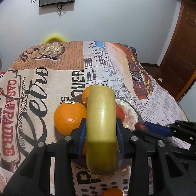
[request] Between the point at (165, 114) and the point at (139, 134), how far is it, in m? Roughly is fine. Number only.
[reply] 0.18
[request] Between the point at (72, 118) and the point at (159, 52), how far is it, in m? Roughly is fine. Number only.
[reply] 2.21
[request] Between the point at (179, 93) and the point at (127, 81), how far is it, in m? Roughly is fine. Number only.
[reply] 1.15
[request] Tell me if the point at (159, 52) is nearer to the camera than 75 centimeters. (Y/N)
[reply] N
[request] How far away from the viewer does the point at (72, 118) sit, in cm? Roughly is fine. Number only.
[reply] 14
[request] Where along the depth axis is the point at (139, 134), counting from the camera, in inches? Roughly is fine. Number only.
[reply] 5
